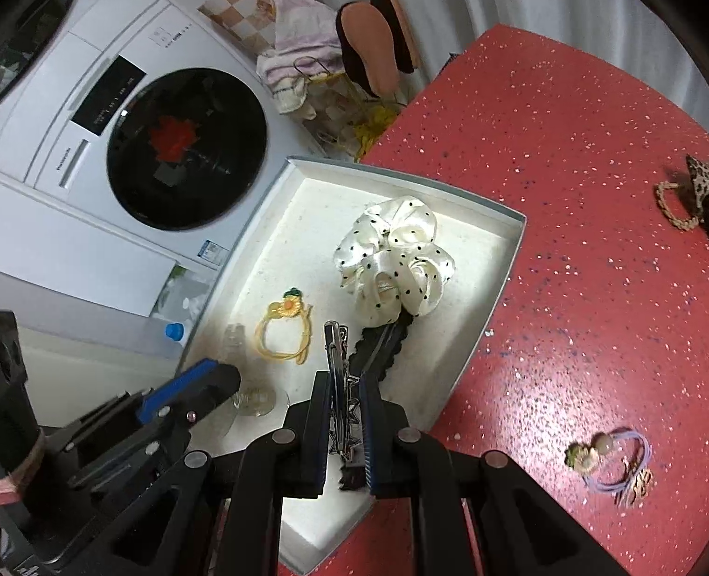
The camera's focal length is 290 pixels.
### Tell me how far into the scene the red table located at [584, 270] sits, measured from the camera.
approximately 0.150 metres

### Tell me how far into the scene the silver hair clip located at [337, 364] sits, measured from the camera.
approximately 0.122 metres

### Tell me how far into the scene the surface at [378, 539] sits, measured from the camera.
approximately 0.149 metres

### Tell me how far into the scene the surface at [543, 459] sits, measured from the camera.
approximately 0.128 metres

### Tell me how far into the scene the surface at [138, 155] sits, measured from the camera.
approximately 0.524 metres

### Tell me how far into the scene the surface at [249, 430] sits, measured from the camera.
approximately 0.213 metres

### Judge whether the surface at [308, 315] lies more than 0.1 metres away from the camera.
yes

